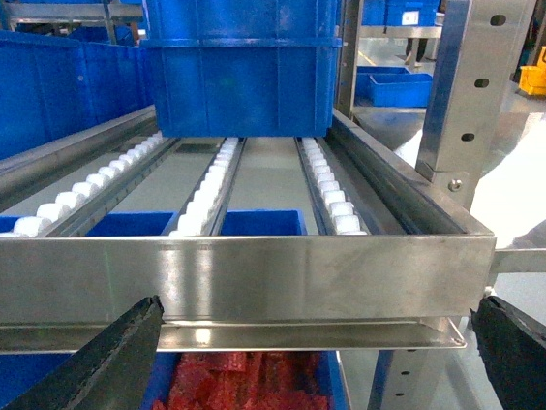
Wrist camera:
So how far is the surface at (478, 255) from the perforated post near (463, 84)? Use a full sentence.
The real-world distance between the surface at (478, 255) and the perforated post near (463, 84) is approximately 0.159 metres.
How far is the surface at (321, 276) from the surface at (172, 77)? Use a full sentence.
The 3D distance between the surface at (321, 276) and the surface at (172, 77) comes to 0.551 metres.
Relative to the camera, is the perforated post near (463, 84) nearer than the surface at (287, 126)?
Yep
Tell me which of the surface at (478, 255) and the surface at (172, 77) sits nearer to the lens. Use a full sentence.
Of the surface at (478, 255) and the surface at (172, 77), the camera is closer to the surface at (478, 255).
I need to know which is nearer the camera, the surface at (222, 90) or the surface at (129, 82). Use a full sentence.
The nearer to the camera, of the surface at (222, 90) and the surface at (129, 82), is the surface at (222, 90).
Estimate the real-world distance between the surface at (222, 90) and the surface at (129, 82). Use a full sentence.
Measured point to point, the surface at (222, 90) and the surface at (129, 82) are 0.348 metres apart.
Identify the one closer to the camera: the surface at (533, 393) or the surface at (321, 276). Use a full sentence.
Out of the surface at (533, 393) and the surface at (321, 276), closest to the camera is the surface at (533, 393).
